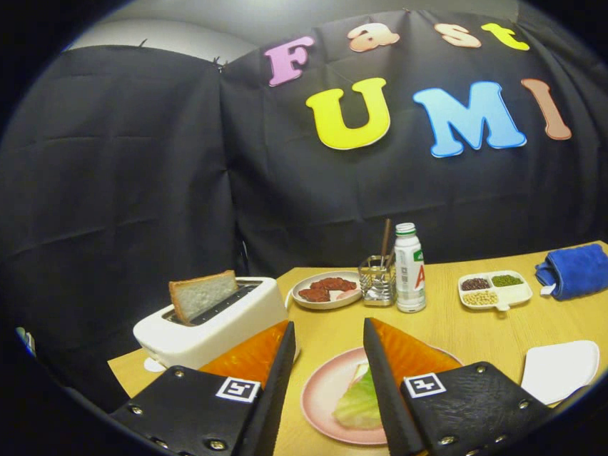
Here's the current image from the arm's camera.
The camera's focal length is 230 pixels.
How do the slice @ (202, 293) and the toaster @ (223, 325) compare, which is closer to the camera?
the toaster
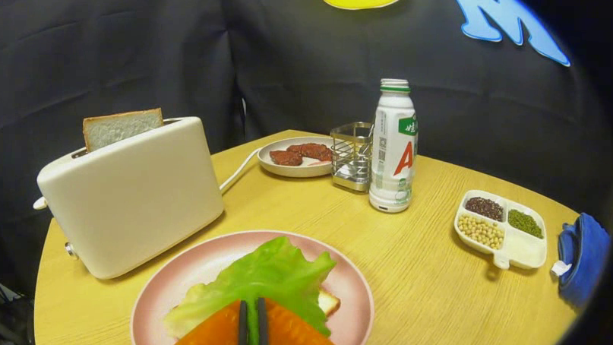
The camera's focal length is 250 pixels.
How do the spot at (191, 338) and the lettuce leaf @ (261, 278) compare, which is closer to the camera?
the spot at (191, 338)
